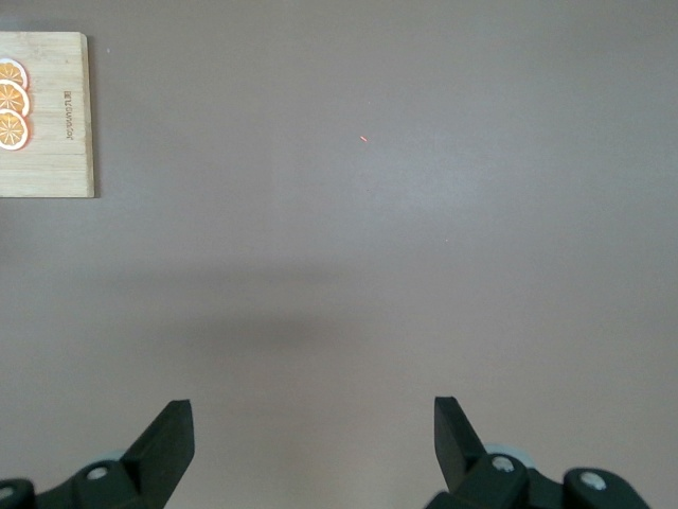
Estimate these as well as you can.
How much distance separates the camera from the point at <226, 141> in metres? 0.611 m
Does the point at <368, 332> sit beyond the 0.3 m mark from the camera? Yep
camera to the point at <397, 238> distance pls
Use metres. 0.618 m
Checking: how far is the point at <230, 328> from my camera right now in metres? 0.641 m
I want to know how far the point at <174, 392> is from the point at <226, 141>. Use metres. 0.405 m
